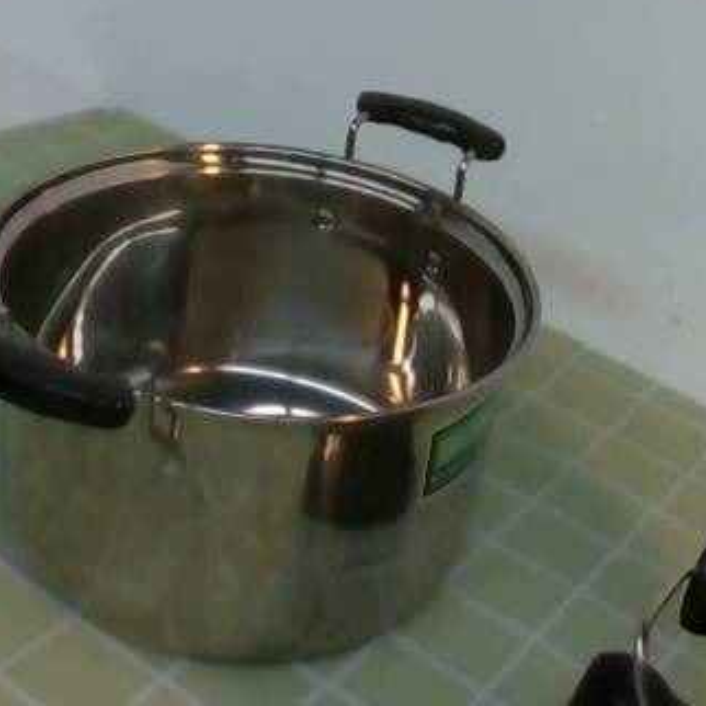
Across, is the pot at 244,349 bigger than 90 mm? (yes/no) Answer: yes
